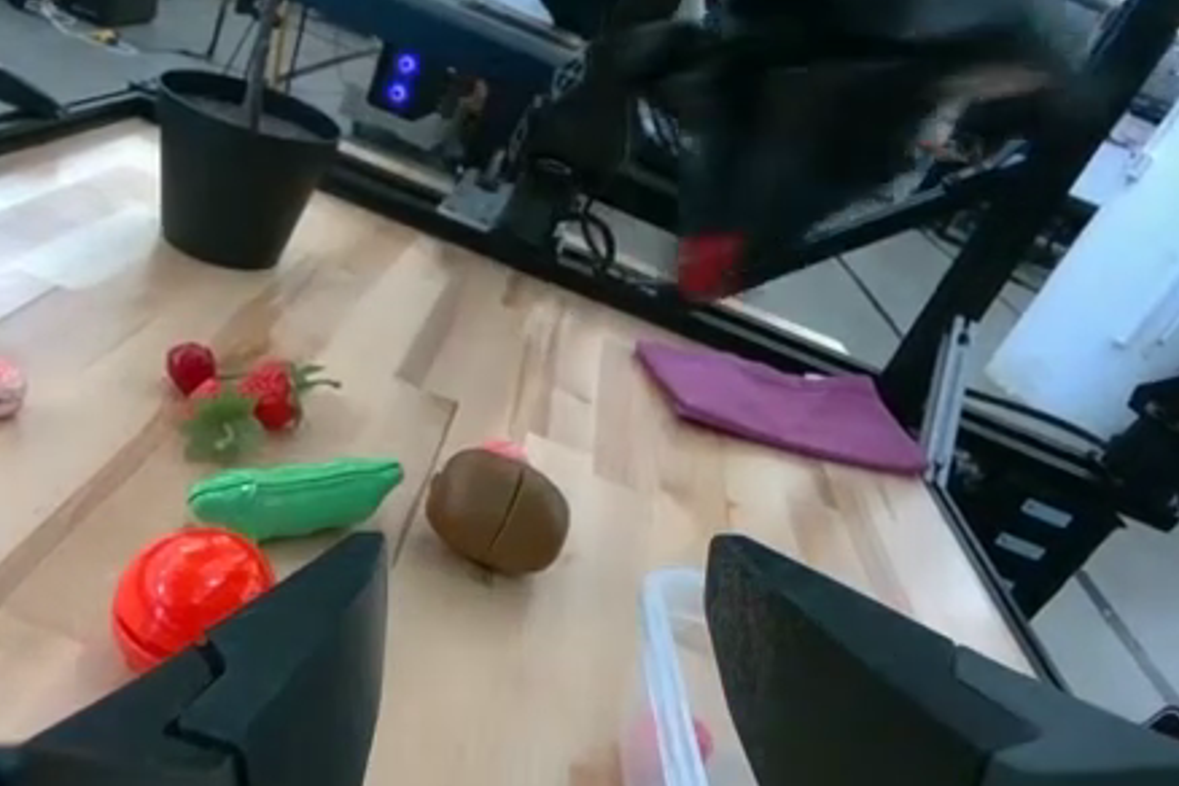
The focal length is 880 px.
Sweeping your eyes across from the left edge, would the red ball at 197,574 be seen before or after the midpoint? before
Calling sorted(objects, key=lambda o: o.y) on pixel coordinates with y pointing down, which is first, the green pepper at 305,499 or the strawberry at 189,364? the strawberry
Would it be accurate to say the strawberry at 189,364 is farther from the camera than the red ball? yes
If pixels are streamed from the bottom row upward, does the red ball arrive before the strawberry at 189,364? yes
For a grab at the centre of this view, which way would the grab be too far relative to the green pepper at 305,499, left or right? right
Would a stick that only spans the distance from the camera to the strawberry at 189,364 be long enough to touch the red ball from the camera? yes
